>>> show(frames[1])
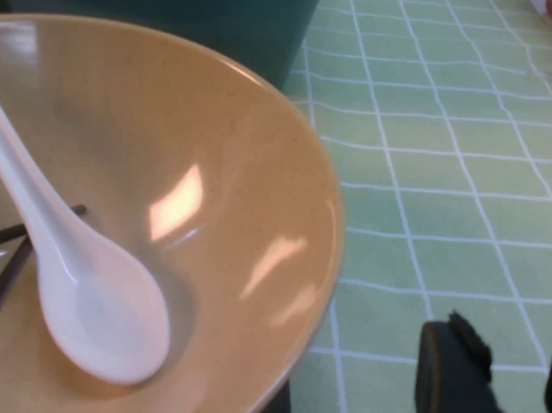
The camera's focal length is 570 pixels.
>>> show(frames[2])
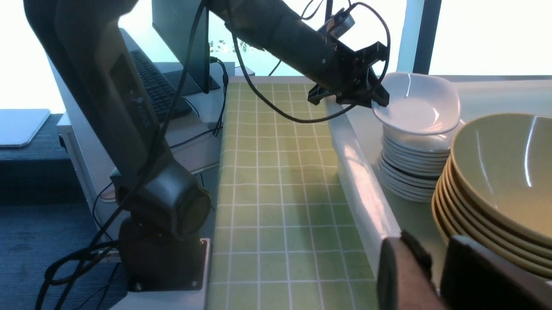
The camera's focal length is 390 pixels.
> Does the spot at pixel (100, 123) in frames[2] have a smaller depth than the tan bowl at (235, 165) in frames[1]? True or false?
false
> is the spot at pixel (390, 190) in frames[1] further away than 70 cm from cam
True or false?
false
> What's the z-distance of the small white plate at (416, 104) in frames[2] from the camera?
61.8 cm
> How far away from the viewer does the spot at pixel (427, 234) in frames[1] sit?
28.5 cm
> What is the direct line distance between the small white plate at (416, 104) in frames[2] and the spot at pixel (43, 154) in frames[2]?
151.7 cm
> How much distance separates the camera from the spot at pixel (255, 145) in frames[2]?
73.7 cm
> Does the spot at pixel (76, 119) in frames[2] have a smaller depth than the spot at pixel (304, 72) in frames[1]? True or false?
false
